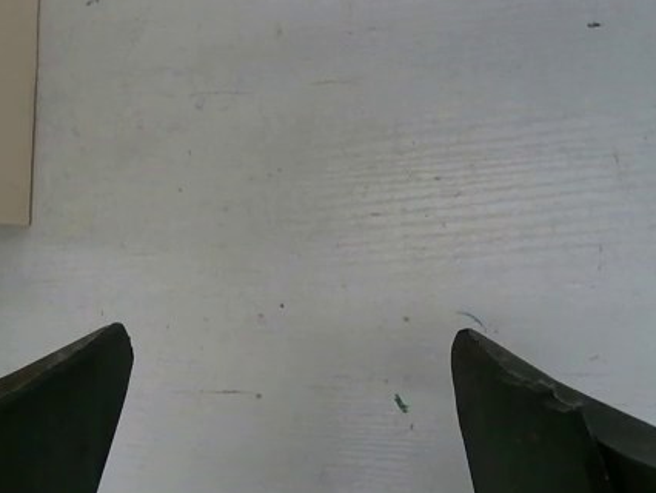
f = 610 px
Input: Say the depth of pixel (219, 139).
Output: 10.7 inches
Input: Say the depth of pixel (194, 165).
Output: 10.8 inches
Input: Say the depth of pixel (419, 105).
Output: 9.9 inches
